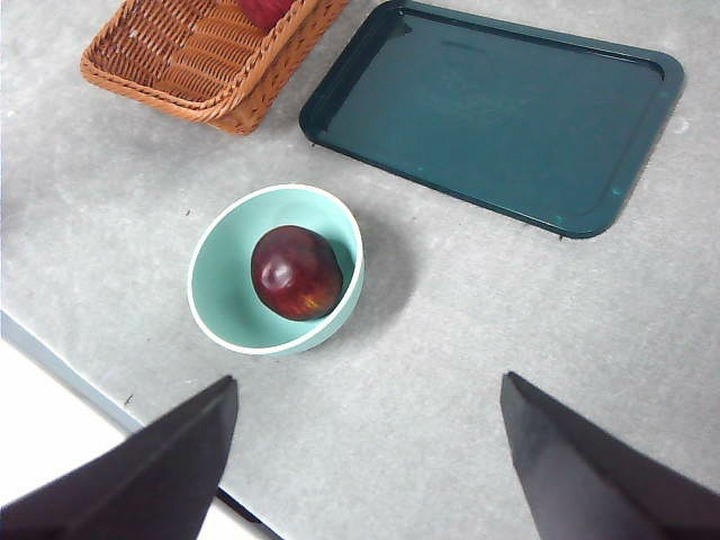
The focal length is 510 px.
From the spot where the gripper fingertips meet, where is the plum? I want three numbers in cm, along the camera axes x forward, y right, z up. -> (19.6, -4.7, 2.8)
